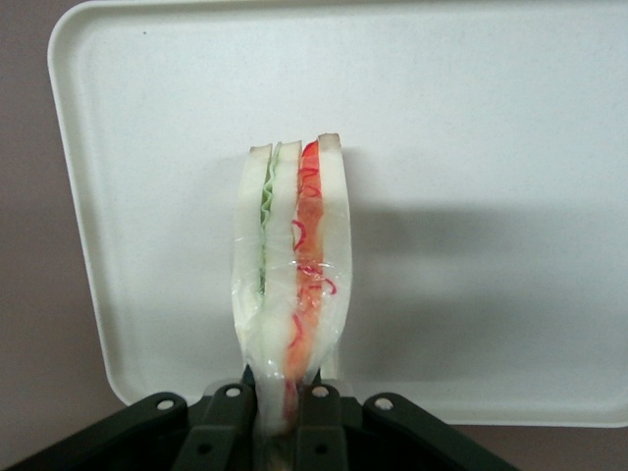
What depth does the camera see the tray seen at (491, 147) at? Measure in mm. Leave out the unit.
219

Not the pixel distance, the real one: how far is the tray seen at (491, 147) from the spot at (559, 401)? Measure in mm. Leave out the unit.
182

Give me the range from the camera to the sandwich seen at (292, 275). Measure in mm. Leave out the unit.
141

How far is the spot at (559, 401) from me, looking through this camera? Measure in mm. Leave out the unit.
260

